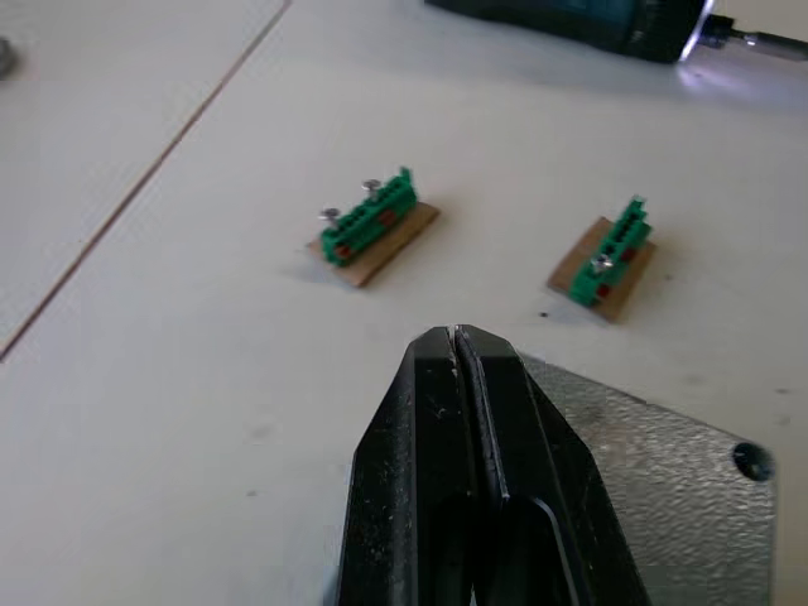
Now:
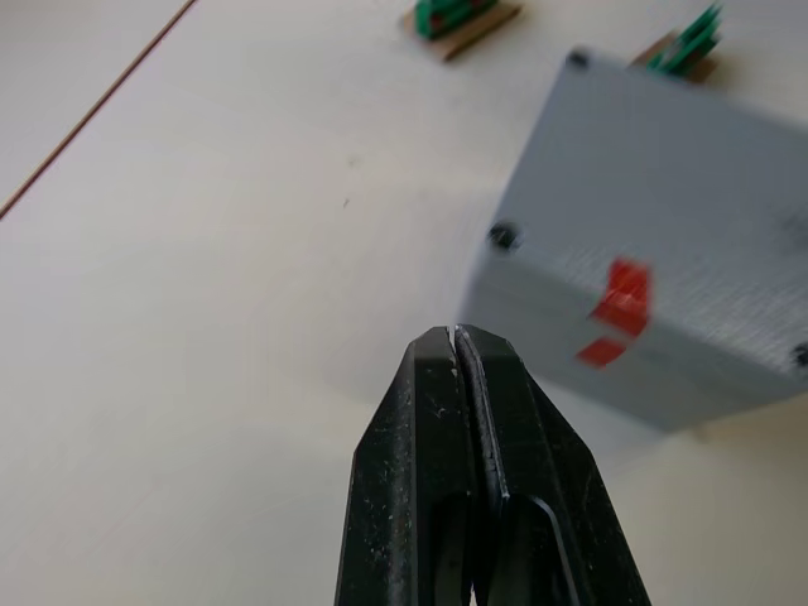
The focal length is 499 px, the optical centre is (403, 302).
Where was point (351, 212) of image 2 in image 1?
[257, 506]
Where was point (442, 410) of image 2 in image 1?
on the gripper
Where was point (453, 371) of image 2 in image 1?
on the gripper
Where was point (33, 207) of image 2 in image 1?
out of view
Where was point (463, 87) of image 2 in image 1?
[383, 315]
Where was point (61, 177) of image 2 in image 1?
out of view
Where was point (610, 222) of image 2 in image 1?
out of view
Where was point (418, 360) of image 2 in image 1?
on the gripper
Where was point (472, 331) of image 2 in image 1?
on the gripper
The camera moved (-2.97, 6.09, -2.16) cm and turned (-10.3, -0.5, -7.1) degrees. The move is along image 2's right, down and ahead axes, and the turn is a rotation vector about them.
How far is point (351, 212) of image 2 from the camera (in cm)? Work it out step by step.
Same point in image 1: (257, 506)
Lens distortion: small
With the camera's turn undone = (257, 506) rotated by (10.3, 0.5, 7.1) degrees = (252, 389)
Disparity in y = 389 - 212 = 177 px
Pixels from centre = 389 - 302 = 87 px
Depth = (focal length * move down - pixels from centre * move ahead) / disparity = (499 * 6.09 - 87 * (-2.16)) / 177 = (3038.91 - (-187.92)) / 177 = 3226.83 / 177 = 18.2 cm
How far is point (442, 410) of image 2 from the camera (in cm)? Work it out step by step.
Same point in image 1: it moves with the camera, so can't triangulate
Estimated depth ~ 6.8 cm
